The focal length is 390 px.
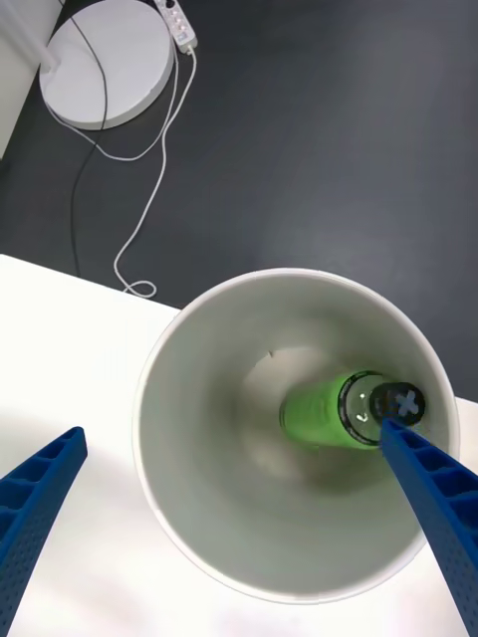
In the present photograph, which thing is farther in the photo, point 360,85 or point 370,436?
point 360,85

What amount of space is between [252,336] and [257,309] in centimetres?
6.9

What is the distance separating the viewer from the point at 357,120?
1314 mm

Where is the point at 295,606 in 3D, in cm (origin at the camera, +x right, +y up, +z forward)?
(6.7, -31.6, 42.9)

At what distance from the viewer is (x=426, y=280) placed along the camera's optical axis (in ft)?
3.81

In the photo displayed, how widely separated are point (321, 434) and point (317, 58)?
151.5 cm

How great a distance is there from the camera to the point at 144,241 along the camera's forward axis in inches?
54.49

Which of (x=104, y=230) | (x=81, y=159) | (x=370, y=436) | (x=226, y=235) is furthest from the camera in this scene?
(x=81, y=159)

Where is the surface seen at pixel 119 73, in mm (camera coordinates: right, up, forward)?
(-447, 968, 1505)

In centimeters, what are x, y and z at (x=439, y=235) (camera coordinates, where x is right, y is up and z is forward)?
(62.0, 26.2, 117.8)

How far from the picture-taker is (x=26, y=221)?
4.958ft

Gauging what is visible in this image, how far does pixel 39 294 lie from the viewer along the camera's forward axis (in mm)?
571

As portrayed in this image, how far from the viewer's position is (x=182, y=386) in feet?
1.08

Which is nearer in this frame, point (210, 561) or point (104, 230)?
point (210, 561)

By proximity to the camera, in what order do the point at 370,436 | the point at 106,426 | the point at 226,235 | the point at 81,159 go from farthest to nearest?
the point at 81,159
the point at 226,235
the point at 106,426
the point at 370,436

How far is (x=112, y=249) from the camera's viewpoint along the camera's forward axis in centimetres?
140.5

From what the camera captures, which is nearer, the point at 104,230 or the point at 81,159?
the point at 104,230

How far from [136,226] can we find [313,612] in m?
1.26

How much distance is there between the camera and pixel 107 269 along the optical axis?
139.2 cm

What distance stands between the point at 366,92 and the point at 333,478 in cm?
137.3

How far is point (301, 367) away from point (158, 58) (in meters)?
1.50

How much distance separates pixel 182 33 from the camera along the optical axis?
1494 mm

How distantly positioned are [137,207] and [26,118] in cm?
71.4
